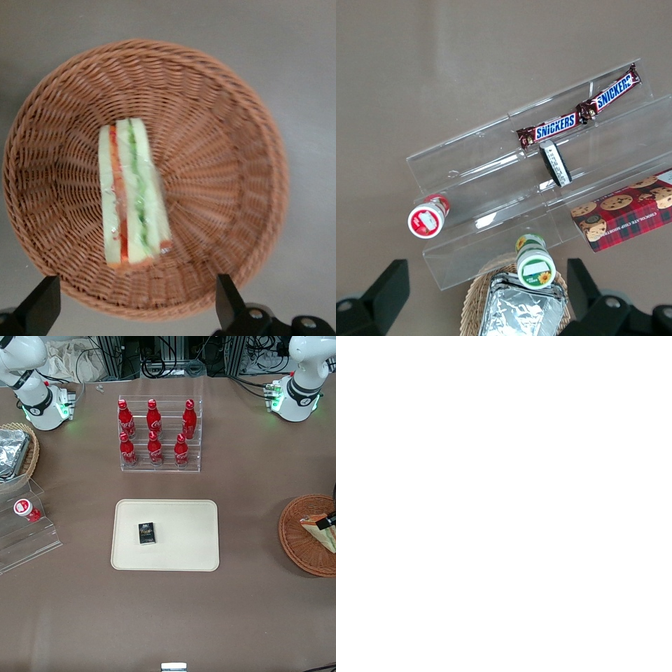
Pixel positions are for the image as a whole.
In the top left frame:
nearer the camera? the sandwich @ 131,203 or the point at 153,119 the sandwich @ 131,203
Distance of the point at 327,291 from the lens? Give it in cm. 33.3 cm
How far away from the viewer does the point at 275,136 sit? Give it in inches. 10.1 in
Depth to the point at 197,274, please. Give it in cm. 31.0 cm
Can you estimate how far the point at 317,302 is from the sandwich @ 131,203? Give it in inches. 11.1 in
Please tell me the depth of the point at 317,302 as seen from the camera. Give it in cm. 33.6 cm
